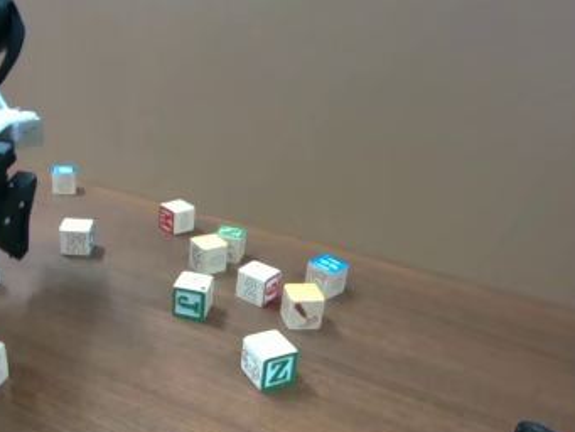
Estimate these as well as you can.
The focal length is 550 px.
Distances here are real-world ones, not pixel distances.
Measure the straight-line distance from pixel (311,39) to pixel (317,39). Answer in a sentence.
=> My estimate is 8 mm.
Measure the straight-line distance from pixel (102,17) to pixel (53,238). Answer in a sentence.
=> My estimate is 292 mm.
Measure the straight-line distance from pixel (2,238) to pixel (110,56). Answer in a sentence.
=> My estimate is 349 mm.
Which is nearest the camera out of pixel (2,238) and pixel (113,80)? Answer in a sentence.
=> Pretty sure it's pixel (2,238).
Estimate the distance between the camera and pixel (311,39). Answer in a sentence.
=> It's roughly 602 mm from the lens.
